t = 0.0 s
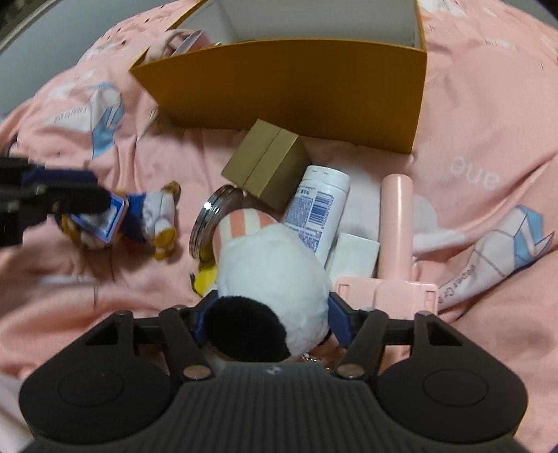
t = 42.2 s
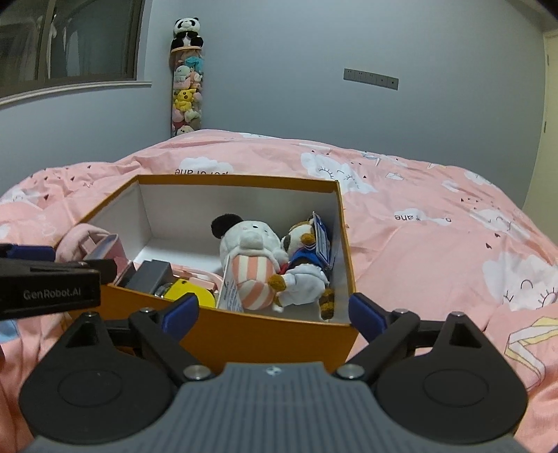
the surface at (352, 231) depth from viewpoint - 15.6 inches
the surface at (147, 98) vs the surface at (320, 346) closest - the surface at (320, 346)
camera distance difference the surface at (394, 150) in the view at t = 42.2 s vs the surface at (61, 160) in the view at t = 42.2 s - 24.2 inches
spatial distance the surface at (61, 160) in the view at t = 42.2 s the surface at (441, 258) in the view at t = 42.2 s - 65.6 inches
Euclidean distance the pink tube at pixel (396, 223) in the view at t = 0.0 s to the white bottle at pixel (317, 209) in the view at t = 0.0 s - 2.5 inches
